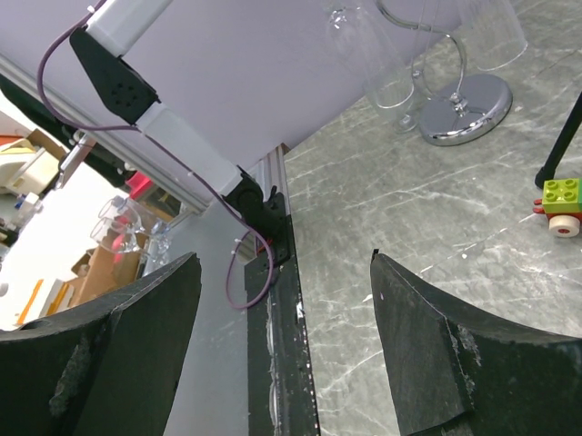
**Estimate how far the colourful toy brick car at [560, 203] sits to the left or right of the gripper tips. Answer in centimetres.**
The left/right displacement of the colourful toy brick car at [560, 203] relative to the tool tip is 28.1 centimeters to the right.

**Tell me how much farther the gripper must advance to line up with the colourful toy brick car at [560, 203]. Answer in centimetres.**
The along-axis distance from the fingertips to the colourful toy brick car at [560, 203] works out to 16.9 centimeters.

